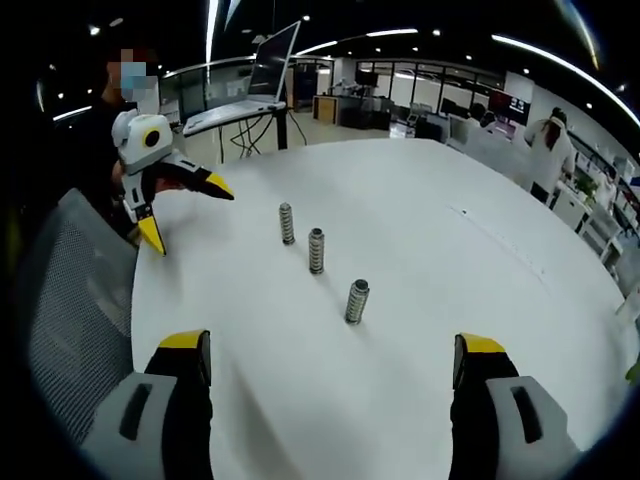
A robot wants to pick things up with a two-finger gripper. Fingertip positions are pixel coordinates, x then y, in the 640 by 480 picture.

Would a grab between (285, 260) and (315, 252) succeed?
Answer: No

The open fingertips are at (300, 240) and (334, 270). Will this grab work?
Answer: Yes

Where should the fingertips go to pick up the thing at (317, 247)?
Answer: [[298, 245], [336, 264]]

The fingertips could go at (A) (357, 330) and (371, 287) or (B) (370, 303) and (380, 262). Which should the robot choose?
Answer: A

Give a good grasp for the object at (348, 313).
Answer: [[332, 294], [379, 316]]

